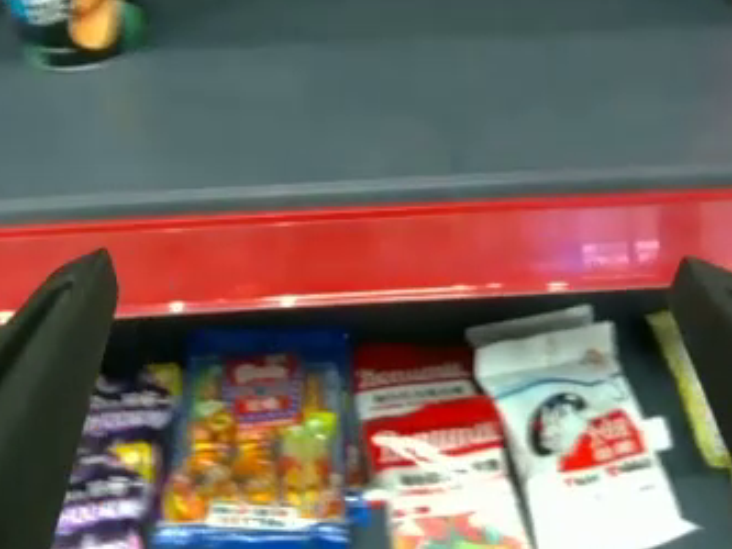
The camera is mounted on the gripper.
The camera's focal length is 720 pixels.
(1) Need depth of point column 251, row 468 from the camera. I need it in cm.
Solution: The camera is 62.5 centimetres from point column 251, row 468.
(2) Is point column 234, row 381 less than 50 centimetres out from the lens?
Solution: no
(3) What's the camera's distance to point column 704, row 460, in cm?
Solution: Roughly 67.4 centimetres.
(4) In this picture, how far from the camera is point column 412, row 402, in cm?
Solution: I'd say 68.3 centimetres.
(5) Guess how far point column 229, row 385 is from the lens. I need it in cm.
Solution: 68.4 centimetres from the camera.
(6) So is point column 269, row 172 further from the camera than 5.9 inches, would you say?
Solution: yes
